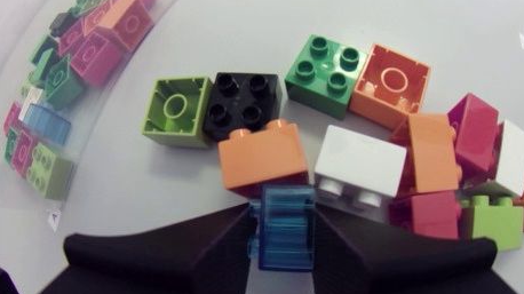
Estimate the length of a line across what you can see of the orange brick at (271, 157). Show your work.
Real span: about 3.2 cm
Endpoints: (221, 171), (302, 149)
Apparent span = sqrt((302 - 221)^2 + (171 - 149)^2) = 84 px
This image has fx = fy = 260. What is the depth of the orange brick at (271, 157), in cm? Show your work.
Depth = focal length * real span / apparent span = 260 * 3.2 / 84 = 9.9 cm
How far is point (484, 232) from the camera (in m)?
0.074
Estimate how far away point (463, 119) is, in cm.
8.9
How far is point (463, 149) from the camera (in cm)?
8.5
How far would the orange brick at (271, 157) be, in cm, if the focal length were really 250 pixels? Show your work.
Depth = focal length * real span / apparent span = 250 * 3.2 / 84 = 9.5 cm
